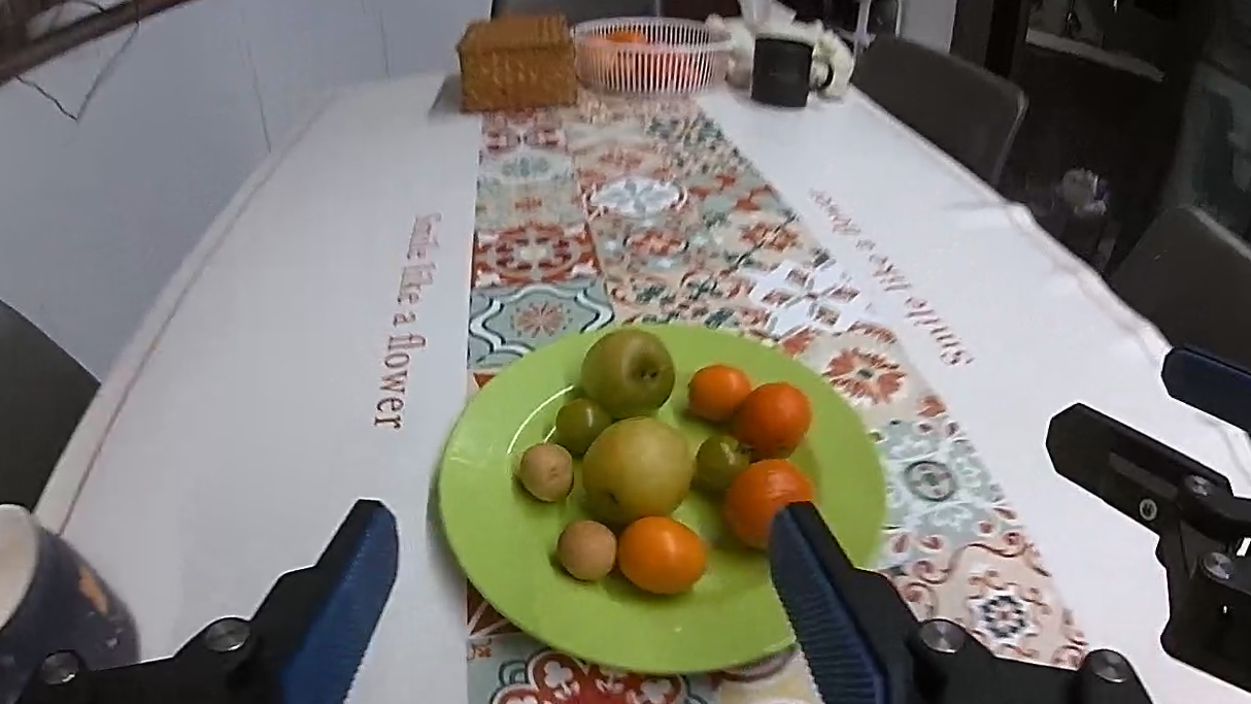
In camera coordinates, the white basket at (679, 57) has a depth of 81 centimeters.
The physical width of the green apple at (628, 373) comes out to 5 centimeters.
